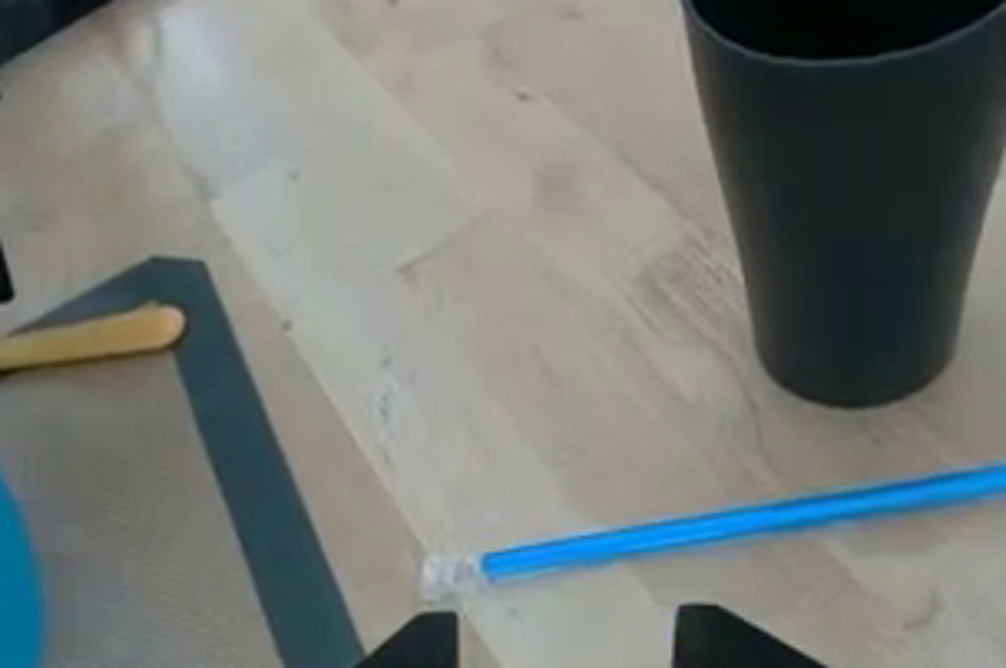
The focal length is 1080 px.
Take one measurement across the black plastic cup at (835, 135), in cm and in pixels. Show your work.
True size ≈ 6.4 cm
Edges: (709, 135), (1004, 135)
Apparent size = 1004 - 709 = 295 px
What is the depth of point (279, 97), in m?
0.490
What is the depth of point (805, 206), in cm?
25.0
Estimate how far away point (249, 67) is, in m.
0.511
